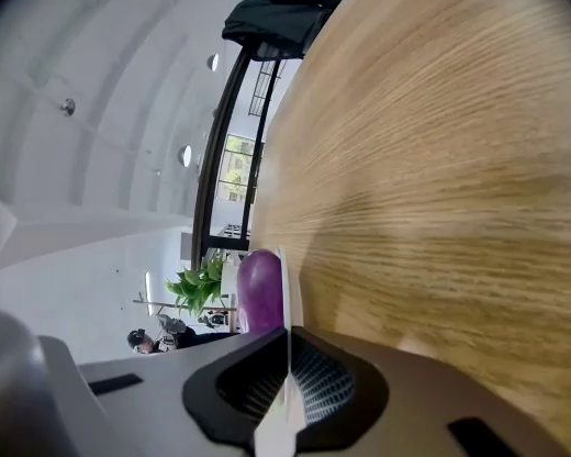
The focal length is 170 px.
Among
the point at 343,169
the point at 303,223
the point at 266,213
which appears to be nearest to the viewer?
the point at 343,169

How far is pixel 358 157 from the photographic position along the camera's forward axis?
0.118 metres

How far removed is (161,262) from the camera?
4.294 metres

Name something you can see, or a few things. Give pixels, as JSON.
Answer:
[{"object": "white plate", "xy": [288, 297]}]

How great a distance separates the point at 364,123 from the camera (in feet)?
0.376

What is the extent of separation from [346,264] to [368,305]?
34mm

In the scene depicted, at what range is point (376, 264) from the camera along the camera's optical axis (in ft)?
0.291

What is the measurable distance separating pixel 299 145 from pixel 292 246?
166 mm

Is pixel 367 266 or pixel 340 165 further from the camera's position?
pixel 340 165

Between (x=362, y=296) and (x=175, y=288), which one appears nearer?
(x=362, y=296)

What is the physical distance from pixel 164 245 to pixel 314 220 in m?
5.547

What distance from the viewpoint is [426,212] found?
64 millimetres

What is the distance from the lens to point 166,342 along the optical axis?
0.944 m

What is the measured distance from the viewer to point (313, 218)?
176 mm

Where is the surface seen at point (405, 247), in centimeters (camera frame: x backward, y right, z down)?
(-7.2, 6.0, 0.9)

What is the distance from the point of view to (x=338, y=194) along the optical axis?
0.452 ft

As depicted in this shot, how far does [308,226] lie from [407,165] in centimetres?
12.1

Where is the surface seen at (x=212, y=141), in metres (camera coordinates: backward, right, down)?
(-0.688, -0.331, -0.402)
